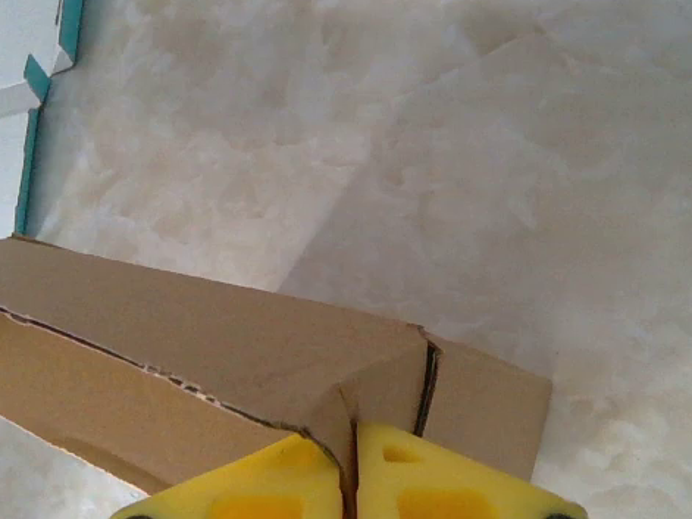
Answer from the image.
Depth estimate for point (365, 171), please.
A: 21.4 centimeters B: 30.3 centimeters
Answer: B
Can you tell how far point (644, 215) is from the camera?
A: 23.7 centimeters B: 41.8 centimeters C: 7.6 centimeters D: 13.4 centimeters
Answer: A
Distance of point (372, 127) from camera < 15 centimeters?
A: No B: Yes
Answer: A
